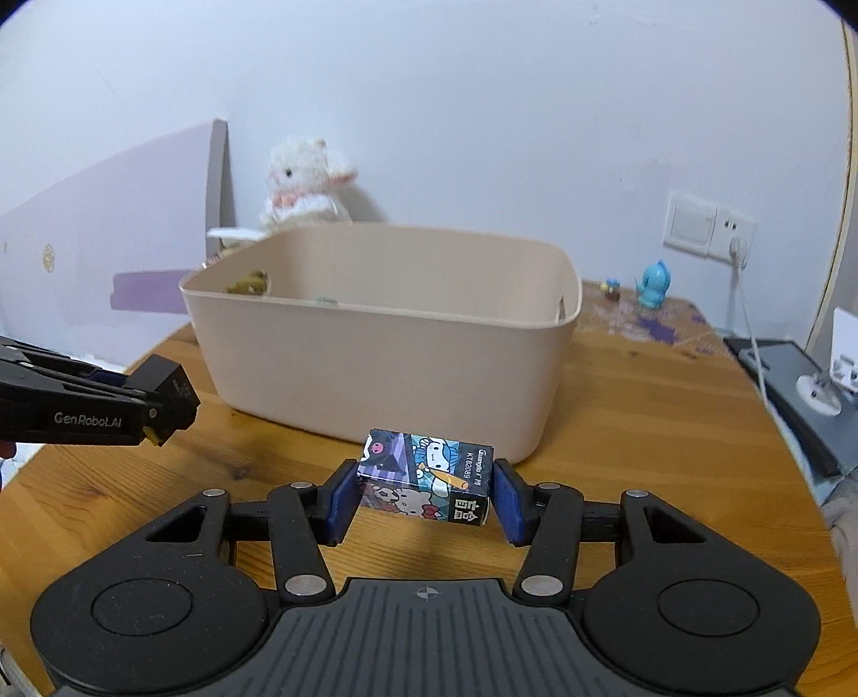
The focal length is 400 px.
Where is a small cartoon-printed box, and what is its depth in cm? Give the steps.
Pixel: (427, 477)
Edges: (360, 467), (490, 487)
Span in pixels = sqrt((490 - 360)**2 + (487 - 467)**2) = 132 px
Physical span ~ 4.4 cm
Depth = focal length * physical span / span in pixels = 400 * 4.4 / 132 = 13.3 cm
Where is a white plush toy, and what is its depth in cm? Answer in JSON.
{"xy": [306, 183], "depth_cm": 53.9}
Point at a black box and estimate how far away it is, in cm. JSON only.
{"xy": [164, 386], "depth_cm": 18.5}
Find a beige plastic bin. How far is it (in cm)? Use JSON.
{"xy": [376, 370], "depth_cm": 23.8}
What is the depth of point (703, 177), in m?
0.48
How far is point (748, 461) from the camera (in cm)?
27.7
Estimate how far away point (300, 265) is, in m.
0.43
